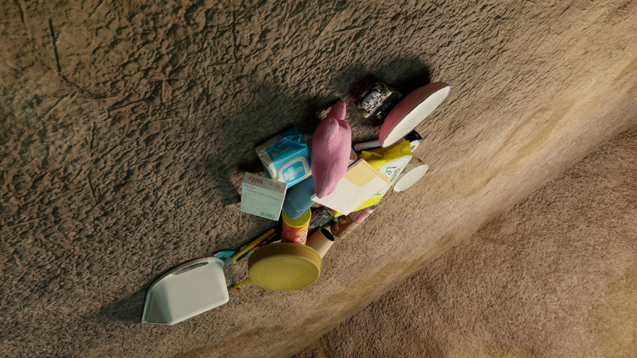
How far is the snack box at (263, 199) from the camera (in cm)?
92.1
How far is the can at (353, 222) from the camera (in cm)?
135.3
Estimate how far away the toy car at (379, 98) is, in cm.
89.9
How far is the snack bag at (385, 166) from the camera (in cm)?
114.9
